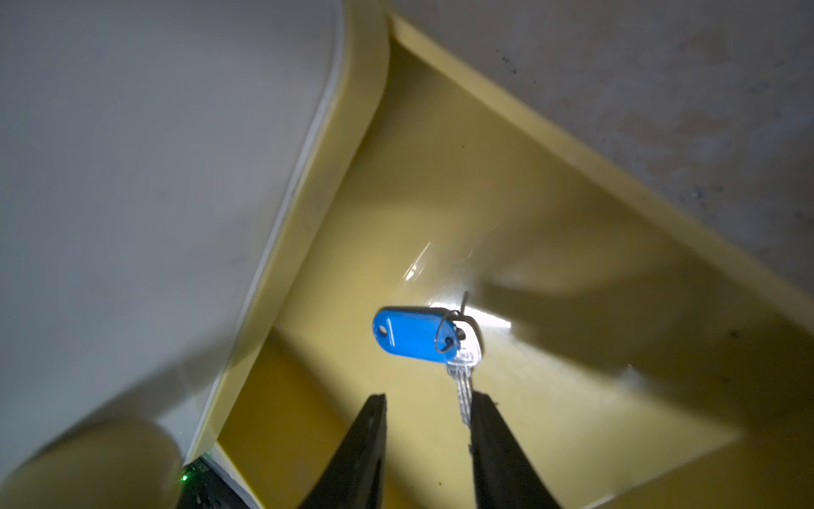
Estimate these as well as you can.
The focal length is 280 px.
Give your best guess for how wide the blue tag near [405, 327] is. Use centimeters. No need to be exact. 2
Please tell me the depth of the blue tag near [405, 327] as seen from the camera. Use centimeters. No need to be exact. 14
